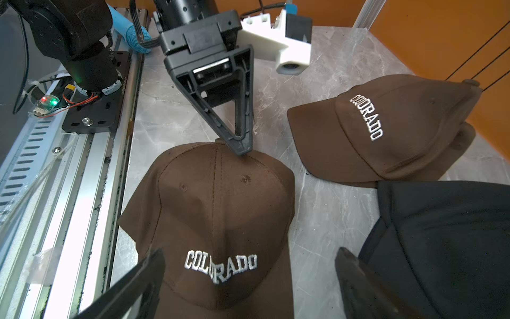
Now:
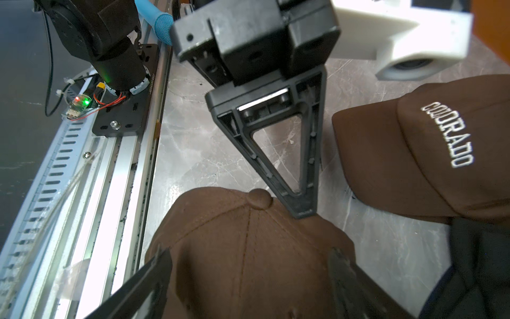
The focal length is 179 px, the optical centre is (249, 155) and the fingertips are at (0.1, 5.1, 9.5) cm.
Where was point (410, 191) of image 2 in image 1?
[347, 164]
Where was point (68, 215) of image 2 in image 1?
[37, 206]
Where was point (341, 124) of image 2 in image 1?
[294, 116]
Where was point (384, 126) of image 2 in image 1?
[326, 116]
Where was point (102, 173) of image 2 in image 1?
[73, 168]
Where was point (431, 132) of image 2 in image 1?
[355, 115]
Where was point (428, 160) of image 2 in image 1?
[356, 137]
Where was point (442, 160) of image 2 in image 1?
[364, 136]
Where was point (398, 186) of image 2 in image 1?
[339, 160]
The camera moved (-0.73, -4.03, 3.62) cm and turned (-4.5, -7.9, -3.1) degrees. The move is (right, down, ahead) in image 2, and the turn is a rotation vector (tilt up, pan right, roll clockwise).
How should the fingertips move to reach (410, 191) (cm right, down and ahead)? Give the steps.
Match in image 1: (347, 164)
Lens distortion: small
Corrected for the turn = (347, 164) rotated by (4.5, 7.9, 3.1) degrees = (381, 157)
Parallax in y = 157 - 191 = -34 px
Pixels from centre = 157 - 155 = 2 px
Depth = (focal length × move down - pixels from centre × move ahead) / parallax = (179 × (-4.03) - 2 × 3.62) / (-34) = (-721.37 - 7.24) / (-34) = -728.61 / (-34) = 21.4 cm
Right of the camera ≈ 19.3 cm
Down from the camera ≈ 4.0 cm
From the fingertips = (right, down, depth) - fingertips = (19.3, 4.0, 21.4) - (0.1, 5.1, 9.5) = (19.2, -1.1, 11.9) cm
Between the fingers? no
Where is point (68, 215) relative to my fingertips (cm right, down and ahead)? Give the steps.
Match in image 1: (37, 206)
Lens distortion: small
Corrected for the turn = (37, 206) rotated by (4.5, 7.9, 3.1) degrees = (89, 176)
Parallax in y = 176 - 215 = -39 px
Pixels from centre = 176 - 155 = 21 px
Depth = (focal length × move down - pixels from centre × move ahead) / parallax = (179 × (-4.03) - 21 × 3.62) / (-39) = (-721.37 - 76.02) / (-39) = -797.39 / (-39) = 20.4 cm
Right of the camera ≈ -20.7 cm
Down from the camera ≈ 6.4 cm
From the fingertips = (right, down, depth) - fingertips = (-20.7, 6.4, 20.4) - (0.1, 5.1, 9.5) = (-20.8, 1.3, 10.9) cm
Between the fingers? no
